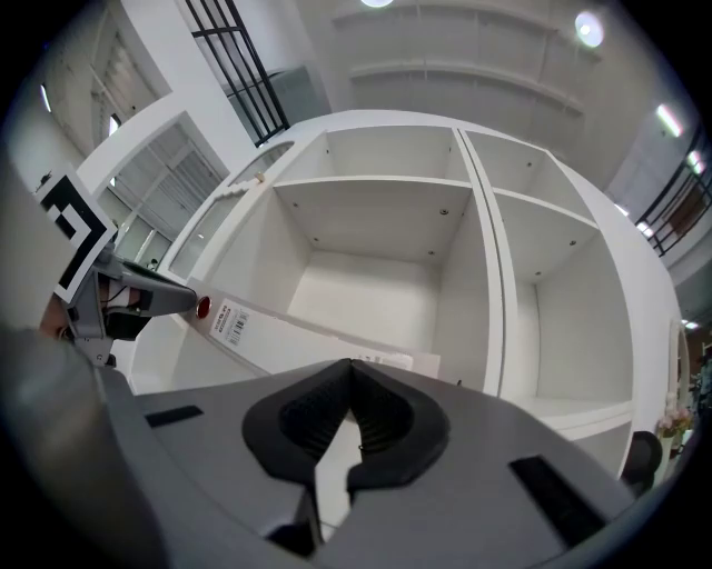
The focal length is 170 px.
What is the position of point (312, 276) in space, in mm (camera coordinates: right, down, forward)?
(-126, -16, 496)

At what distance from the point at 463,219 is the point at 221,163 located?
1.986 meters

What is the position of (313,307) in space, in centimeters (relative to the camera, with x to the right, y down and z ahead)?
(-11.3, 7.1, 45.2)

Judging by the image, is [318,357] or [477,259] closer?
[318,357]

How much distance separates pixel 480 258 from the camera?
176mm

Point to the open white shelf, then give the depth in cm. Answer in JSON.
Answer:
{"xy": [378, 183], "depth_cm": 26.4}

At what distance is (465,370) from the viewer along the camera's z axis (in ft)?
0.507

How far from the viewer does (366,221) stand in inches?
14.04

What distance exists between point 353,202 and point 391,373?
31.2 centimetres

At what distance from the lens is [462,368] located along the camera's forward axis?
16.5 centimetres

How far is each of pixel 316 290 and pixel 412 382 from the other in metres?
0.418

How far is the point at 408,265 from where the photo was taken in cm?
44.3

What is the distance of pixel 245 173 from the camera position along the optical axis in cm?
44.4

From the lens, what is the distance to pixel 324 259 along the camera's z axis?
0.512 metres

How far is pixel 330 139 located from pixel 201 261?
531mm

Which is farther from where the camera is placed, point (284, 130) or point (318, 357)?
point (284, 130)

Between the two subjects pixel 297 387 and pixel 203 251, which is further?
pixel 203 251

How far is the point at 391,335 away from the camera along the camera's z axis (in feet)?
1.241
